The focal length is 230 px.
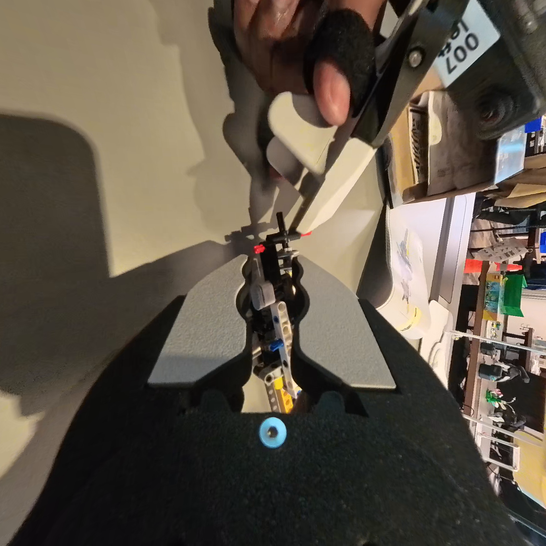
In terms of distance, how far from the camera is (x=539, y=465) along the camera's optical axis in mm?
1128

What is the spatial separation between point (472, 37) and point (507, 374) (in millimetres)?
2257

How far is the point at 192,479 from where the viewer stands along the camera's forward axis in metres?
0.04

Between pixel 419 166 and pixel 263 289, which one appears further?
pixel 419 166

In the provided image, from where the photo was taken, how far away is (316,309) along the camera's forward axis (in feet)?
0.29

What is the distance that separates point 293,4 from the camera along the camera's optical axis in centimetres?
11.9

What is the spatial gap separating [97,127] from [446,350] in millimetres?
632

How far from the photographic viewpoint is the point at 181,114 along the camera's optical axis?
143mm

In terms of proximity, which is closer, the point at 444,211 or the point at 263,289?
the point at 263,289

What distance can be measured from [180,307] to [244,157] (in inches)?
5.15

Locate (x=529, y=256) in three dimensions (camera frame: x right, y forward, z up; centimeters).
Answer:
(414.0, 369.9, 26.4)

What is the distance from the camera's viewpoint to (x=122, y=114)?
12.4 cm

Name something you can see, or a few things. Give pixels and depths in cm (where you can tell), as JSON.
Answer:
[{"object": "cardboard box", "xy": [443, 148], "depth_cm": 33.6}, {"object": "red pin", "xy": [307, 234]}]

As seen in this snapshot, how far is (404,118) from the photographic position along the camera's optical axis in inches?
12.69

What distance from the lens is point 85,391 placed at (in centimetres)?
11.9

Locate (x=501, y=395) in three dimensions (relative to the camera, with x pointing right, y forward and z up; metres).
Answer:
(1.435, 1.437, -0.766)

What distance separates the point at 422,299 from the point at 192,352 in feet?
1.08
